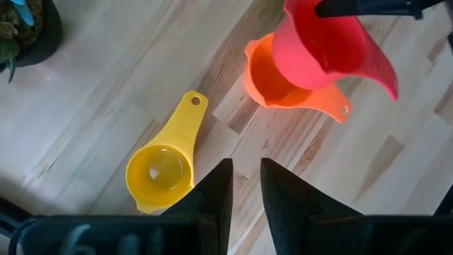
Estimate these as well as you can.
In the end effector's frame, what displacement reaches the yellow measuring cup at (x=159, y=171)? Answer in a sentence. Relative to the jaws and in their own frame, the yellow measuring cup at (x=159, y=171) is 3.7 in to the left, 3.5 in down and 6.0 in forward.
